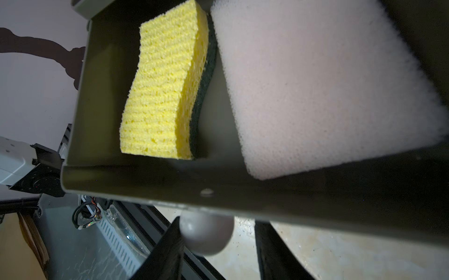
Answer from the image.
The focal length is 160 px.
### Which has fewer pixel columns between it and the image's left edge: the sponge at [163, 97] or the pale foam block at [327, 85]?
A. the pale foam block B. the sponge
B. the sponge

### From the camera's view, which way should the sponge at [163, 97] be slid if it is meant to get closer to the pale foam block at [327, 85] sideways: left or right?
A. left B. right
B. right

